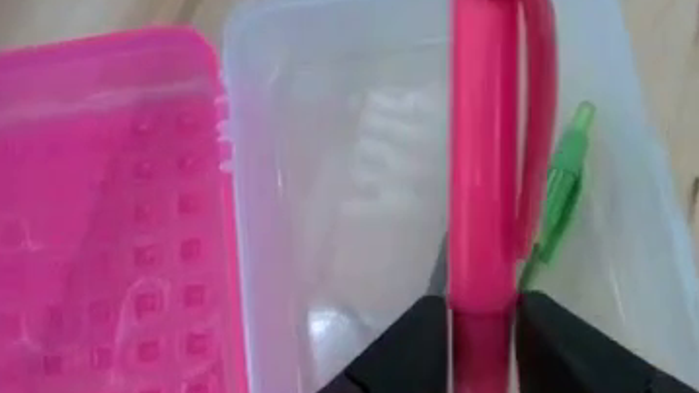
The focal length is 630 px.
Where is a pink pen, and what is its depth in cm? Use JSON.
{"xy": [481, 133], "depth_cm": 9.7}
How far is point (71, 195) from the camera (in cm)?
23.4
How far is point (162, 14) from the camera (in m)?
0.257
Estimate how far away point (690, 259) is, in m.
0.220
